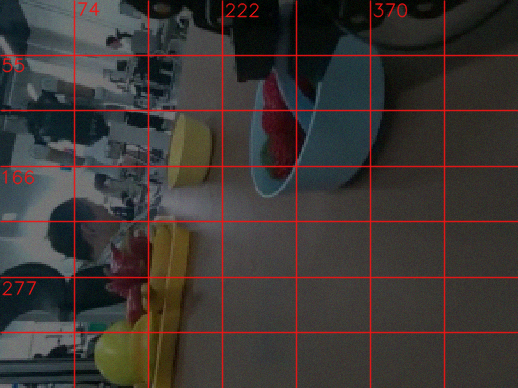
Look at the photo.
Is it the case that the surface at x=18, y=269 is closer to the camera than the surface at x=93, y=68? yep
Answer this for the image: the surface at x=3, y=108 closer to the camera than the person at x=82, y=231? nope
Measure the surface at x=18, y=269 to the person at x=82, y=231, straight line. around 24.7 centimetres
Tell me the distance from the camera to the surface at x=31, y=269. around 97.3 centimetres
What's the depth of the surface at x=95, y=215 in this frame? around 122.9 centimetres
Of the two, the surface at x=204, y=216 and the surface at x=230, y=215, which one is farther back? the surface at x=204, y=216
